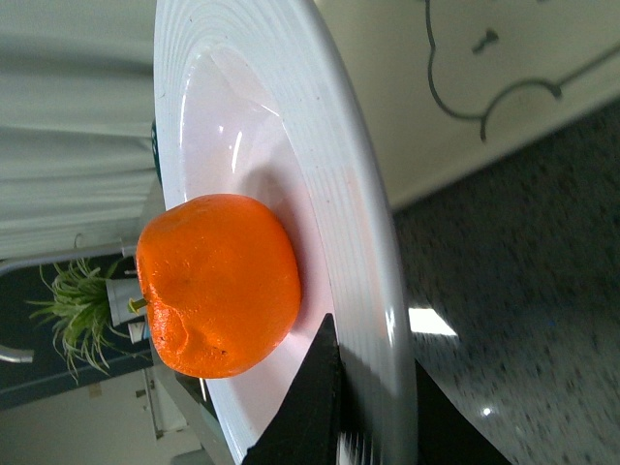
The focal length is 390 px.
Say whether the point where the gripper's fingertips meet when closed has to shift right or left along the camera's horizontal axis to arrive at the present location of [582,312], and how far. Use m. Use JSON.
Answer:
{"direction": "right", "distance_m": 0.081}

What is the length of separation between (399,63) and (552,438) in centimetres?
16.1

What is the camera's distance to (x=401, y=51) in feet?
0.552

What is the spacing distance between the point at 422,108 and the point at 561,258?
0.262ft

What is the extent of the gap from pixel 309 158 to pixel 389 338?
0.118 feet

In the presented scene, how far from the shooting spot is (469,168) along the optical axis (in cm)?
14.7

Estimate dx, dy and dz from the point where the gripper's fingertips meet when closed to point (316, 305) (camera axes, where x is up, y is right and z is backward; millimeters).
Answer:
(-4, -6, -49)

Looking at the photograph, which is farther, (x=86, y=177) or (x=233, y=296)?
(x=86, y=177)

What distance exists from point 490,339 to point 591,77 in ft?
0.329

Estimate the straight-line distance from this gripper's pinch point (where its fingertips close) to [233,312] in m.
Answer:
0.046

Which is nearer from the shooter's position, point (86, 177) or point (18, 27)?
point (18, 27)

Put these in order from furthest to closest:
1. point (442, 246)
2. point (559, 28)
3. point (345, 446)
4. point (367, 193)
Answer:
point (442, 246) → point (559, 28) → point (345, 446) → point (367, 193)

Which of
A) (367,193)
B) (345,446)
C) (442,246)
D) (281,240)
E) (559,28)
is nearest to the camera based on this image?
(367,193)

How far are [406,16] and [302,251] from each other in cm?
10.9

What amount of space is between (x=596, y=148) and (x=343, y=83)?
0.310ft

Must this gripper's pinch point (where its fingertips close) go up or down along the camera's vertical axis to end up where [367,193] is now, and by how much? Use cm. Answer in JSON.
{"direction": "up", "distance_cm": 2.9}

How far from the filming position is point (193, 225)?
0.140 m

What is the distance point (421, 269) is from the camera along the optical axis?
18.5 centimetres

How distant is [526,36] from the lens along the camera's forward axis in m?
0.120

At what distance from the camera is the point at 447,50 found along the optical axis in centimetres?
14.7

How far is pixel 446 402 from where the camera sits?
0.069m

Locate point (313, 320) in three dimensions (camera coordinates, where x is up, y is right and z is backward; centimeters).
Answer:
(-3.3, 0.1, -15.4)

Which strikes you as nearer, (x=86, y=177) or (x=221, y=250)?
(x=221, y=250)

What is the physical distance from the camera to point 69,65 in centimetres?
43.1

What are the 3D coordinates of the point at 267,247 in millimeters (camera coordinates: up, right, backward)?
(-4, -16, -145)

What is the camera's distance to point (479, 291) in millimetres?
158

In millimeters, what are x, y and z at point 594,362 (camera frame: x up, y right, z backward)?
(-41, 92, -123)
